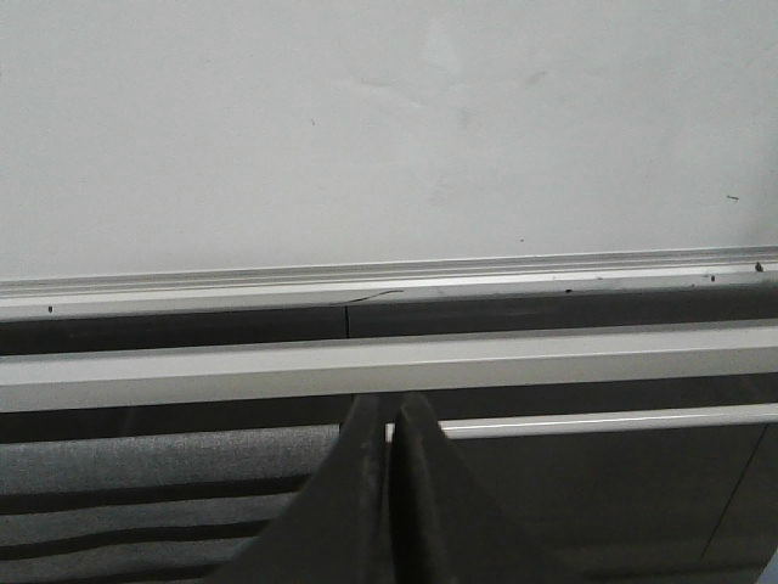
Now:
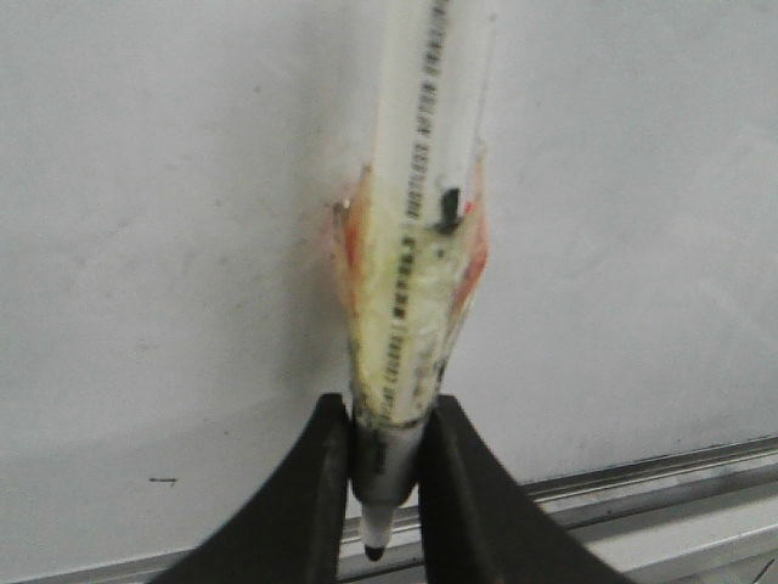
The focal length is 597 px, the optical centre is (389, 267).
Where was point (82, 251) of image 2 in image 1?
[751, 58]
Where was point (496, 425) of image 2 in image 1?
out of view
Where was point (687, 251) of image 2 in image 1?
out of view
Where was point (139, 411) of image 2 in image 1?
[740, 151]
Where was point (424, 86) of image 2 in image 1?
out of view
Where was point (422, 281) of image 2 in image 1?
out of view
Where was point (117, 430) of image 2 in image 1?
[726, 161]
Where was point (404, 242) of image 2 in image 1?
out of view
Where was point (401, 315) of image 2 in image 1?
out of view
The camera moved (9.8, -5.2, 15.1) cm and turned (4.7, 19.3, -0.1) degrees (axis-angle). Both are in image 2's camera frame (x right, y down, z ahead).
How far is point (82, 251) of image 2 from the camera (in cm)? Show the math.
Match in image 1: (751, 58)
Lens distortion: small
With the camera's turn undone = (751, 58) rotated by (-4.7, -19.3, 0.1) degrees = (511, 134)
Shift in x = 511 - 82 = 429 px
Pixels from centre = 511 - 389 = 122 px
Depth = (focal length * move right - pixels from centre * move ahead) / shift = (597 * 9.8 - 122 * 15.1) / 429 = (5850.6 - 1842.2) / 429 = 4008.4 / 429 = 9.3 cm
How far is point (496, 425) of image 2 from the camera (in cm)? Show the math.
Match in image 1: out of view, so can't triangulate
Depth by eye ~ 15.8 cm
